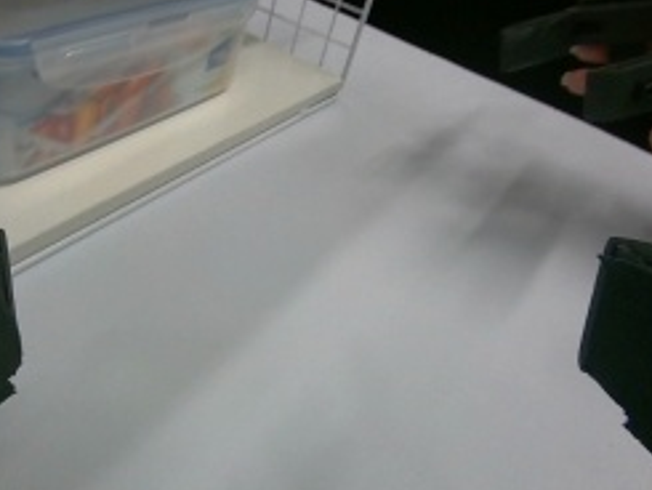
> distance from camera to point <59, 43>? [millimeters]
It's about 214 mm away.
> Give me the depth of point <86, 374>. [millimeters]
I'd estimate 197 mm.
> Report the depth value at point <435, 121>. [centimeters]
Maybe 45.6 cm.
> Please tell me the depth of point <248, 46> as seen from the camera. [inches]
It's 16.9 in away.
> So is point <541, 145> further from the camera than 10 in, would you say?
Yes.
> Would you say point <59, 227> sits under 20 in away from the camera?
Yes.
